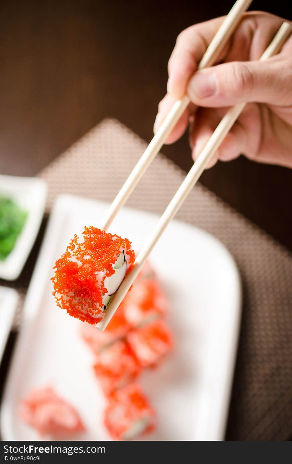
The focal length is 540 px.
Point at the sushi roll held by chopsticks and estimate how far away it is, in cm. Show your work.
Pixel: (91, 272)
Opposite edges: (70, 314), (111, 234)
Size in pixels = √((111 − 70)² + (314 − 234)²) = 90 px
Physical size ≈ 4.0 cm
Distance from the camera = focal length × physical size ÷ size in pixels = 540 × 4.0 ÷ 90 = 24.0 cm
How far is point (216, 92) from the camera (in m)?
0.300
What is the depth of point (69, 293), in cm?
23.7
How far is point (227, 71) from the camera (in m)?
0.296
